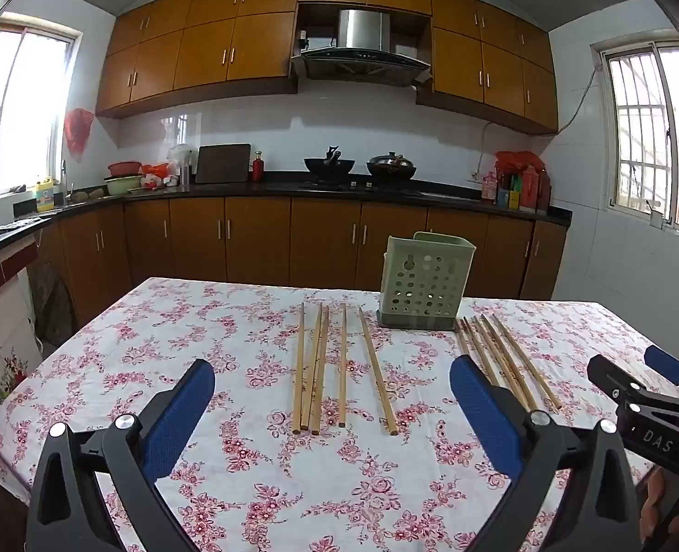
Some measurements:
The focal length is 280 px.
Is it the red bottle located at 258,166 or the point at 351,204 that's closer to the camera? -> the point at 351,204
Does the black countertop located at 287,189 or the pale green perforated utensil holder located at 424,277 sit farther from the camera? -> the black countertop
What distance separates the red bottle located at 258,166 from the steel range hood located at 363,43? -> 1.14 m
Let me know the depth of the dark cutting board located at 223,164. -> 1.84 m
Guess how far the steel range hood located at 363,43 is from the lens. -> 1.37 m
